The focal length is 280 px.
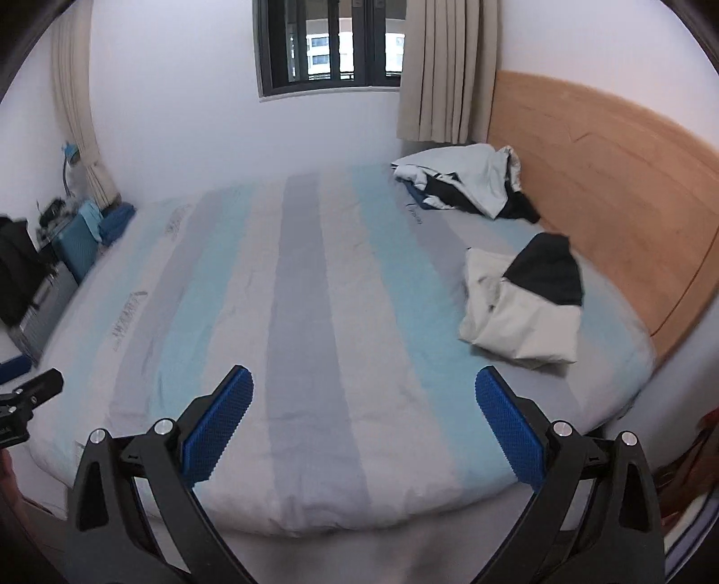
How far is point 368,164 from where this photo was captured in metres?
1.247

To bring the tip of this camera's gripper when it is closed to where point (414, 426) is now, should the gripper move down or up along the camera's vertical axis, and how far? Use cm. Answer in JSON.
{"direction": "down", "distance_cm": 18.5}

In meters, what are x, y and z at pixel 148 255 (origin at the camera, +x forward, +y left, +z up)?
(0.836, 0.867, 0.149)

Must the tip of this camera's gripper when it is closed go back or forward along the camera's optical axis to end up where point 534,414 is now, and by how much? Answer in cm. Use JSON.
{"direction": "back", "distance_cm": 5.2}

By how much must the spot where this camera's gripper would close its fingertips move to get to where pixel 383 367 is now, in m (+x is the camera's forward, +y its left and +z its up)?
(0.377, -0.029, -0.103)

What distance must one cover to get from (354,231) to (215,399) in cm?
81.8

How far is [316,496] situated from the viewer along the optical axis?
333mm

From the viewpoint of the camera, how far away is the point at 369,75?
39.51 inches

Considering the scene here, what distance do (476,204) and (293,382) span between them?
860mm

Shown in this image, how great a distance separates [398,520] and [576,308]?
53.5cm

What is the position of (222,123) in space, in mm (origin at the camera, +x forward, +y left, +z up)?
(968, 671, 779)

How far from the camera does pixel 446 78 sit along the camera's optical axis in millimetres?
896

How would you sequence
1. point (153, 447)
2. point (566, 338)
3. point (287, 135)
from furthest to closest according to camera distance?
point (287, 135)
point (566, 338)
point (153, 447)

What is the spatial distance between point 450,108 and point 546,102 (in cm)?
46.0

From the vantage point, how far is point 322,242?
824 millimetres

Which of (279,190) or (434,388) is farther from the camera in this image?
(279,190)

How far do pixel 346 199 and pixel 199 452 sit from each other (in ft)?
3.468

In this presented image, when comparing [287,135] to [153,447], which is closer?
[153,447]

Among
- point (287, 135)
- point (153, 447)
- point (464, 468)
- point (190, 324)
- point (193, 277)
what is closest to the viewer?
point (153, 447)

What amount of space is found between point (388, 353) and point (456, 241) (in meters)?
0.464

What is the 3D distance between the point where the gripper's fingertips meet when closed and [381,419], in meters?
0.348

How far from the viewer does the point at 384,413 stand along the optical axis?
0.437 metres

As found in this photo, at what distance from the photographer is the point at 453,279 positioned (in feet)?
2.247

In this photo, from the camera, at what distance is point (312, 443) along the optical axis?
39.8 cm

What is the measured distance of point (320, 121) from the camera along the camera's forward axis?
107.5 cm

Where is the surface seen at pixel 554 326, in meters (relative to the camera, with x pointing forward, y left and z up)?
(0.444, -0.361, -0.065)

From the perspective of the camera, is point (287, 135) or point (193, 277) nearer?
point (193, 277)
